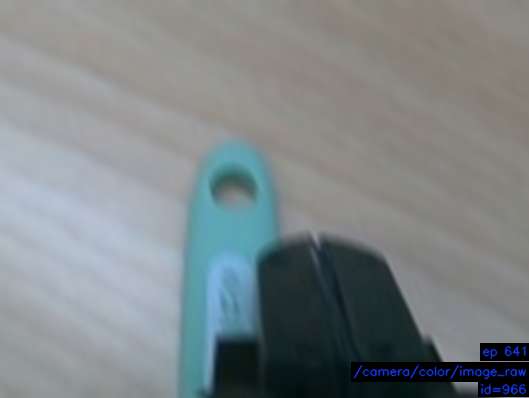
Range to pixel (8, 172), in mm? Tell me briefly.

Close to 123 millimeters.

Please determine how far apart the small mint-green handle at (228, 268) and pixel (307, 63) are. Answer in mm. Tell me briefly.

54 millimeters or so.

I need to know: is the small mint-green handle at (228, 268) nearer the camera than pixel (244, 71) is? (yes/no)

Yes

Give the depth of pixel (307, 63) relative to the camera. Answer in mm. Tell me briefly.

Depth: 134 millimeters.

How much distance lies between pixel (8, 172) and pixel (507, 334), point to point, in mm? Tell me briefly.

approx 88 millimeters

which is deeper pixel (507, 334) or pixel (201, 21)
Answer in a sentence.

Pixel (201, 21) is farther.

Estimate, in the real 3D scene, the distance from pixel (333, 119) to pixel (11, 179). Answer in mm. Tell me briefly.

roughly 57 millimeters

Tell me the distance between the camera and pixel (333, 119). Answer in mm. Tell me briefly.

Depth: 130 millimeters.

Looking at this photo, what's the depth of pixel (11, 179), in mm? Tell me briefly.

Around 123 millimeters.

